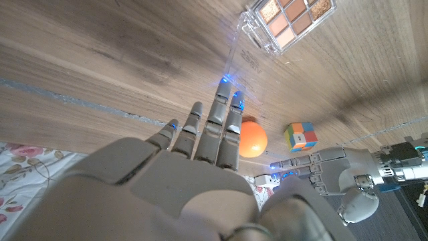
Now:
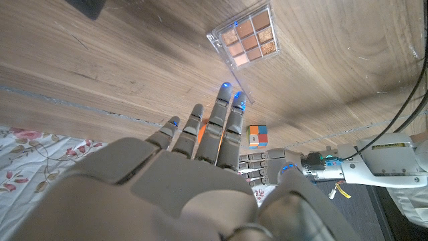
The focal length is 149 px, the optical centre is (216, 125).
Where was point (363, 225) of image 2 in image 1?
out of view
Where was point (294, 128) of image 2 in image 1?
[341, 124]
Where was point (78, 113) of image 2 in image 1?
[90, 117]
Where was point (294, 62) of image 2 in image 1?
[389, 14]
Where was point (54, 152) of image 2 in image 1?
[57, 172]
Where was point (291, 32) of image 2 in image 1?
out of view
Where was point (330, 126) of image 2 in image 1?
[385, 118]
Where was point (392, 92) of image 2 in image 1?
out of view
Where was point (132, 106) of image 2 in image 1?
[157, 103]
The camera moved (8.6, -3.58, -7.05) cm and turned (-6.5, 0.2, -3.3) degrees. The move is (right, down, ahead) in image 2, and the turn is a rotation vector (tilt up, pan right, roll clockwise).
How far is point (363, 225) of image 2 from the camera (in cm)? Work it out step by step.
Same point in image 1: out of view, so can't triangulate
Estimated depth ≈ 140.5 cm
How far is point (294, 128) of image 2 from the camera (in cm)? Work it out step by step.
Same point in image 1: (341, 124)
Lens distortion: small
Corrected for the turn = (341, 124) rotated by (6.5, -0.2, 3.3) degrees = (341, 114)
Parallax in x = 341 - 294 = 47 px
Pixels from centre = 341 - 216 = 125 px
Depth = (focal length * move right - pixels from centre * move ahead) / parallax = (149 * 8.6 - 125 * (-7.05)) / 47 = (1281.4 - (-881.25)) / 47 = 2162.65 / 47 = 46.0 cm
